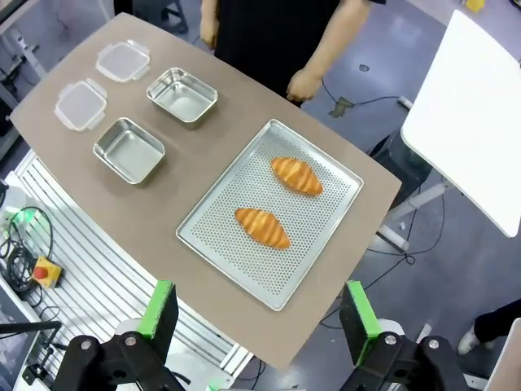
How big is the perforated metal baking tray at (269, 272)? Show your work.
Real span: about 40.4 cm
Opposite edges: (225, 274), (317, 148)
Span in the image = sqrt((317 - 225)^2 + (274 - 148)^2) = 156 px
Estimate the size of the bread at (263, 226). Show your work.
Real span: about 12.8 cm
Opposite edges: (245, 208), (284, 247)
Span in the image = sqrt((284 - 245)^2 + (247 - 208)^2) = 55 px
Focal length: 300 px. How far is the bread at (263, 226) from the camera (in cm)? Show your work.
Distance from the camera = focal length * real span / span in the image = 300 * 12.8 / 55 = 69.8 cm
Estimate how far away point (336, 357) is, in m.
1.471
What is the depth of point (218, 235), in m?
0.695
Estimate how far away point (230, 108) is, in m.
0.800
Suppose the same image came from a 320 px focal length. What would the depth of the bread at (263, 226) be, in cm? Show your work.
Distance from the camera = focal length * real span / span in the image = 320 * 12.8 / 55 = 74.5 cm
